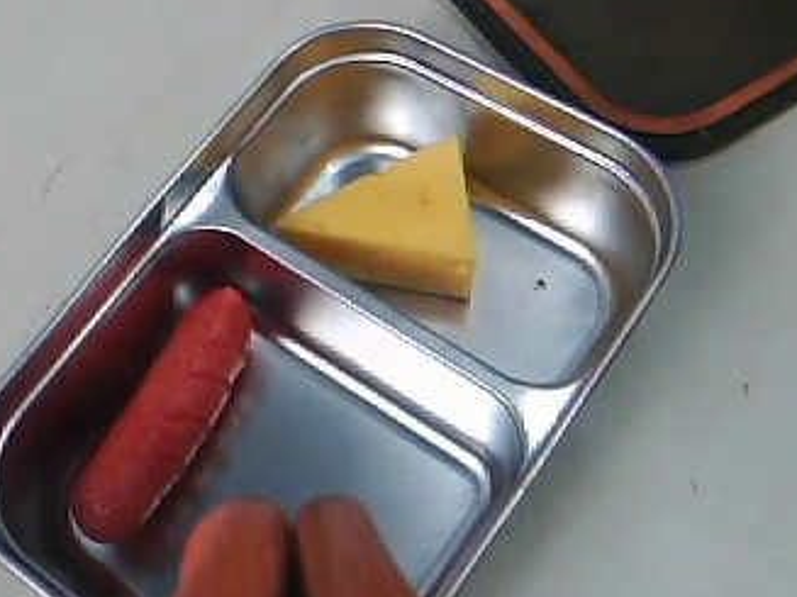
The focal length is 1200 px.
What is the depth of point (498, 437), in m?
0.39
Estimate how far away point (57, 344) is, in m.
0.38
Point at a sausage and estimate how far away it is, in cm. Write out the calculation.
Location: (164, 415)
Endpoints: (88, 537), (246, 300)
Apparent span = sqrt((246 - 88)^2 + (537 - 300)^2) = 285 px
Real span: about 9.6 cm
Depth = focal length * real span / apparent span = 1200 * 9.6 / 285 = 40.4 cm
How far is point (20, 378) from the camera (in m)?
0.38
